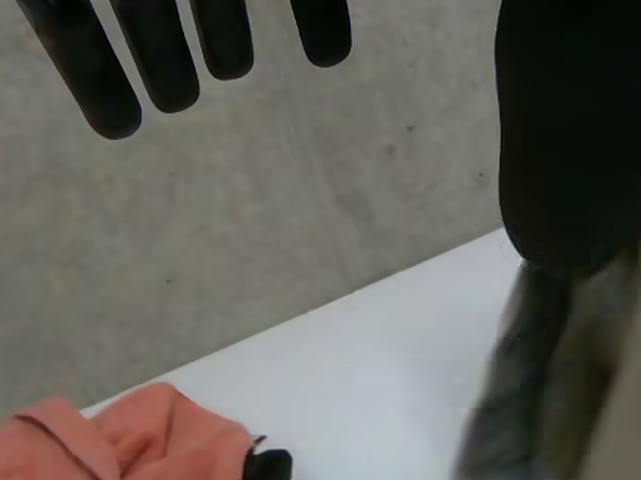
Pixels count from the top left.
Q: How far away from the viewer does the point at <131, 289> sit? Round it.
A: Around 66 centimetres.
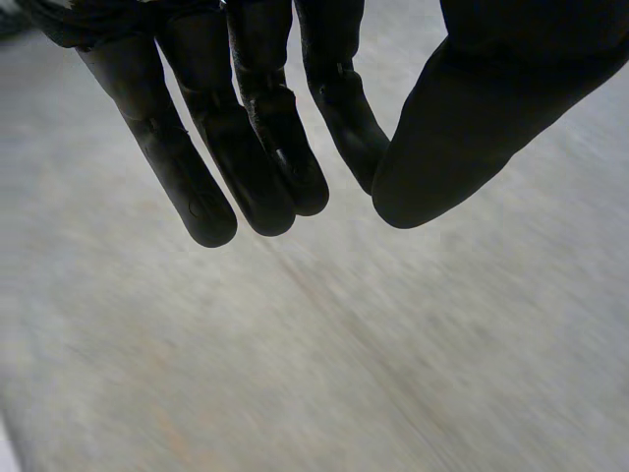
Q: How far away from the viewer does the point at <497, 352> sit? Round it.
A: Around 71 centimetres.
